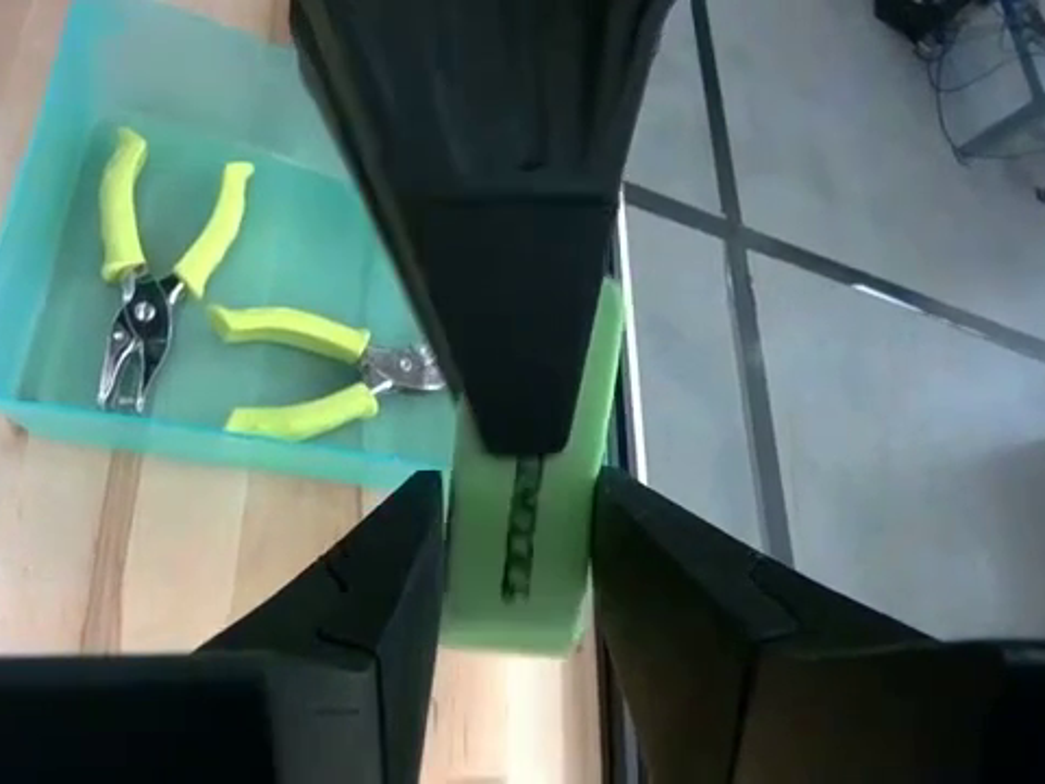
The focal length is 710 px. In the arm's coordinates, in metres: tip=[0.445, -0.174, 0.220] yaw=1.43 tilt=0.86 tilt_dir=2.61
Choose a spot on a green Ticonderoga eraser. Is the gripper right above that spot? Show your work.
Green Ticonderoga eraser: at (519, 497)
Spot straight below the gripper: (527, 508)
Offset right in the picture ≈ -0.005 m
Offset up in the picture ≈ -0.001 m
Picture right, in the arm's axes = (cos(yaw), sin(yaw)) = (cos(1.43), sin(1.43)) = (0.140, 0.990)
Picture up, in the arm's axes = (-sin(yaw), cos(yaw)) = (-0.990, 0.140)
Move = offset right × picture right + offset up × picture up = -0.005 × (0.140, 0.990) + (-0.001) × (-0.990, 0.140) = (0.000, -0.005) m
New position = tip + move = (0.445, -0.174) + (0.000, -0.005) = (0.445, -0.179) m
Distance to move = √(0.000² + (-0.005)²) = 0.005 m
Lined up (within 0.02 m)? 0.005 < 0.02, so yes
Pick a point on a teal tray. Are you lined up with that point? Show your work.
Teal tray: at (166, 75)
Spot straight below the gripper: (527, 508)
Offset right in the picture ≈ -0.080 m
Offset up in the picture ≈ 0.235 m
Picture right, in the arm's axes = (cos(yaw), sin(yaw)) = (cos(1.43), sin(1.43)) = (0.140, 0.990)
Picture up, in the arm's axes = (-sin(yaw), cos(yaw)) = (-0.990, 0.140)
Move = offset right × picture right + offset up × picture up = -0.080 × (0.140, 0.990) + 0.235 × (-0.990, 0.140) = (-0.244, -0.046) m
New position = tip + move = (0.445, -0.174) + (-0.244, -0.046) = (0.201, -0.220) m
Distance to move = √((-0.244)² + (-0.046)²) = 0.248 m
Lined up (within 0.02 m)? 0.248 ≥ 0.02, so no
